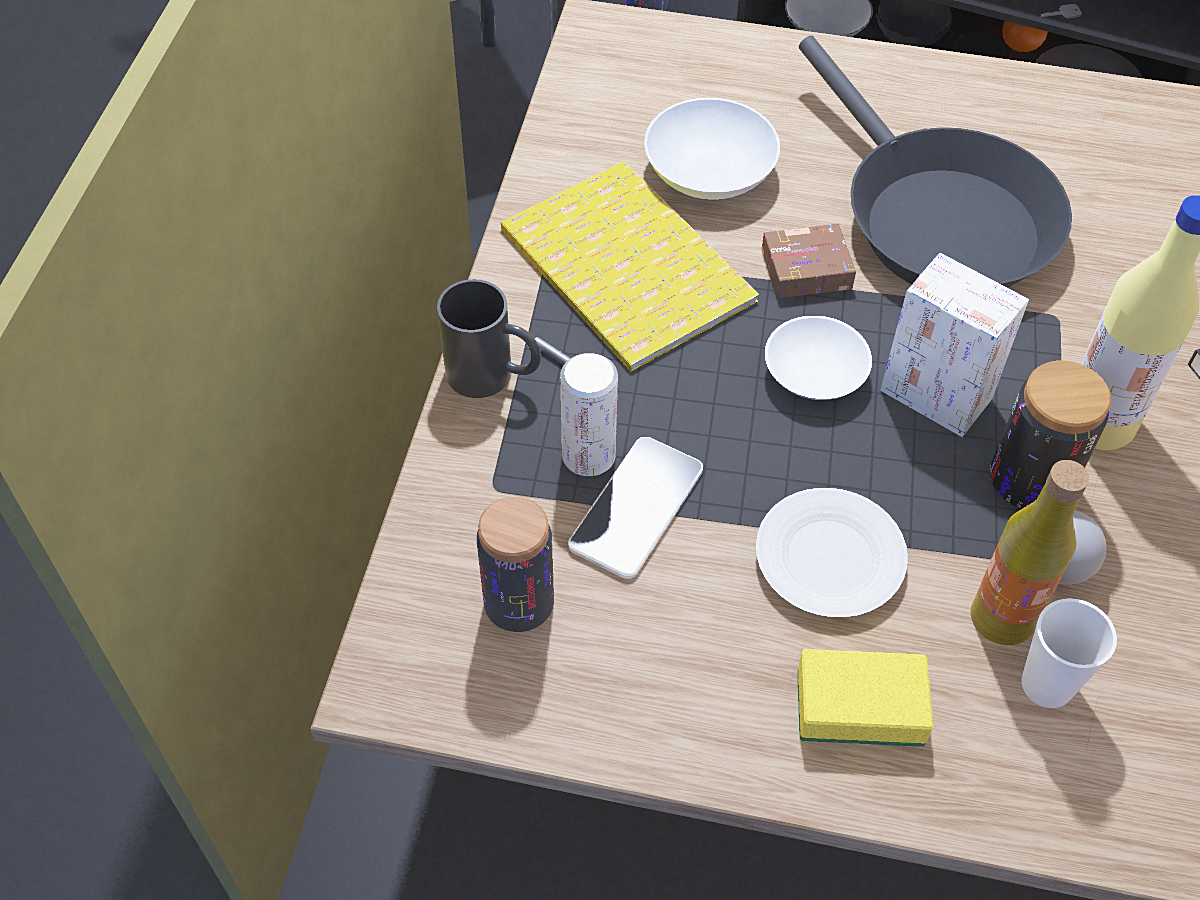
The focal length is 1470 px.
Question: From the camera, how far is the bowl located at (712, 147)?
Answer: about 5.6ft

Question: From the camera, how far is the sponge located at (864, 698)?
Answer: about 4.2ft

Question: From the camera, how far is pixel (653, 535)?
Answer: about 4.6ft

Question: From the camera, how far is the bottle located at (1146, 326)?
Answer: about 4.3ft

